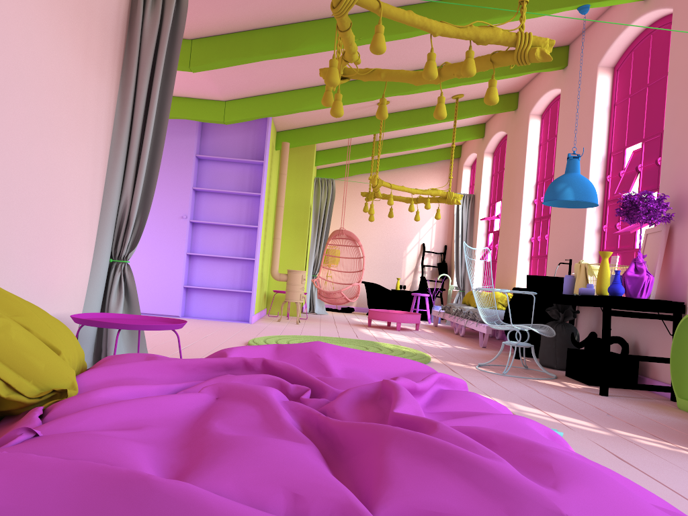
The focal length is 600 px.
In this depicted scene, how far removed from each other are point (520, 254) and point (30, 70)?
25.5 feet

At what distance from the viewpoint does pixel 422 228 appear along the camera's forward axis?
1412cm

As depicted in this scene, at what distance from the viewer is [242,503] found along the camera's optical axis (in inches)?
41.7

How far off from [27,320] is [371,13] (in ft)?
15.8

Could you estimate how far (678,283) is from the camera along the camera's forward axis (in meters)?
5.07

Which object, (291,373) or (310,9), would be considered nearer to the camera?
(291,373)

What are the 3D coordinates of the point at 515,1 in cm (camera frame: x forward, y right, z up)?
(586, 169, 260)

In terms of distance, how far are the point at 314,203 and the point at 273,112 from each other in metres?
4.45

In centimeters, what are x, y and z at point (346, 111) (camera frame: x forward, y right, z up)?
(929, 4, 240)

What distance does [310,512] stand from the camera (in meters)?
1.08

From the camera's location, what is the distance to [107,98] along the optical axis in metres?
3.81

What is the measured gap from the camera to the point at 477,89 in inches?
369

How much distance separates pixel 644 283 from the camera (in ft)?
16.5

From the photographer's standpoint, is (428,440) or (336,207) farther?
(336,207)

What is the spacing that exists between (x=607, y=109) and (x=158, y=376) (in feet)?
21.8

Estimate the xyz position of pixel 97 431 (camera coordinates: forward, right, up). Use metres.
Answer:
(1.29, -0.53, -0.36)

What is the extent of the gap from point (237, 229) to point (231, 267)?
560 mm

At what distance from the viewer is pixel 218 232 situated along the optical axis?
8757 millimetres

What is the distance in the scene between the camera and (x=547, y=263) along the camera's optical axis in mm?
8034

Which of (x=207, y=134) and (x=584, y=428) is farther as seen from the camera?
(x=207, y=134)

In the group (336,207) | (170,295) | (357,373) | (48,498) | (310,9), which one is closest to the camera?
(48,498)

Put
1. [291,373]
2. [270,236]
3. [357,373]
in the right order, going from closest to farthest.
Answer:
[291,373], [357,373], [270,236]

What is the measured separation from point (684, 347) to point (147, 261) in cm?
668
